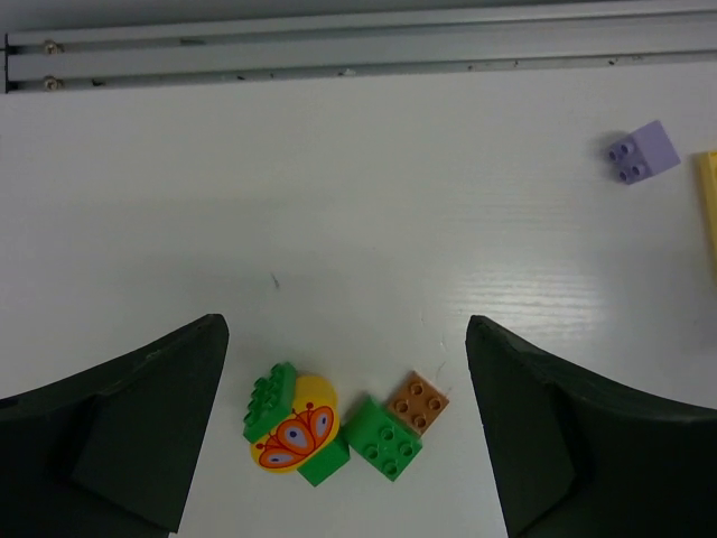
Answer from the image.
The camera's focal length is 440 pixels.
To grab the green brick at 272,397 from the side while staying clear of the purple lego at 643,154, approach from its right or left side, camera's view? Answer: Left.
Which way should the gripper move sideways to bump into the green brick at 272,397, left or right, from the camera's view? Answer: Left.
Which of the image's two halves, left or right, should you print if you want the purple lego at 643,154 out of the print? Answer: Left.
